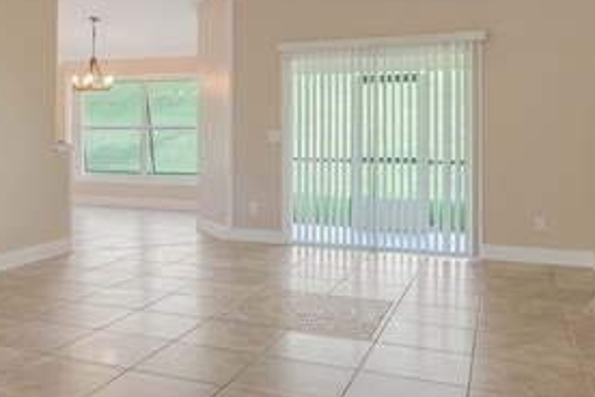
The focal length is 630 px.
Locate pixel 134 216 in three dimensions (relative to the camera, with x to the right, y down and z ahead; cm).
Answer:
(-258, 28, 969)

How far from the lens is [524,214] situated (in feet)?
21.7

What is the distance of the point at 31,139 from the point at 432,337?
3.88 meters

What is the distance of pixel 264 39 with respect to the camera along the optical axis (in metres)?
7.22

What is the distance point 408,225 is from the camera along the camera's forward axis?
691 centimetres

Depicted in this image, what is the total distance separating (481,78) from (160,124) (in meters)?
6.18

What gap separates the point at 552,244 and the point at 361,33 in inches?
109

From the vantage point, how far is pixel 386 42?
6.74m

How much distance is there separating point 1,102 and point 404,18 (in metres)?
4.13

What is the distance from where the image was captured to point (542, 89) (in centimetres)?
647

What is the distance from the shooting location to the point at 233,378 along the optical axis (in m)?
3.19

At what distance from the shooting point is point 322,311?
4.51 m

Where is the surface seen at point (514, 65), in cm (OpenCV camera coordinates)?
(202, -130, 652)

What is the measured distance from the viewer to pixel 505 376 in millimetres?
3460

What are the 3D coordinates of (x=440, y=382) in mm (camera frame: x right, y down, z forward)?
(654, 877, 3323)

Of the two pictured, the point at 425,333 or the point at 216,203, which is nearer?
the point at 425,333

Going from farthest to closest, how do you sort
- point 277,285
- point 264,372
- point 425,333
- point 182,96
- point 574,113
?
point 182,96 > point 574,113 > point 277,285 > point 425,333 > point 264,372

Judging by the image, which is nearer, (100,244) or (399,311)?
(399,311)

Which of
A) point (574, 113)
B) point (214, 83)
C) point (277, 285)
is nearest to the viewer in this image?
point (277, 285)

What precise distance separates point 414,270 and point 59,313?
3253 mm

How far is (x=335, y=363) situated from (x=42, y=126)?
381cm

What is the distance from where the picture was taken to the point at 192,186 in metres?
10.8

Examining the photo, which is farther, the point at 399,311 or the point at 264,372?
the point at 399,311
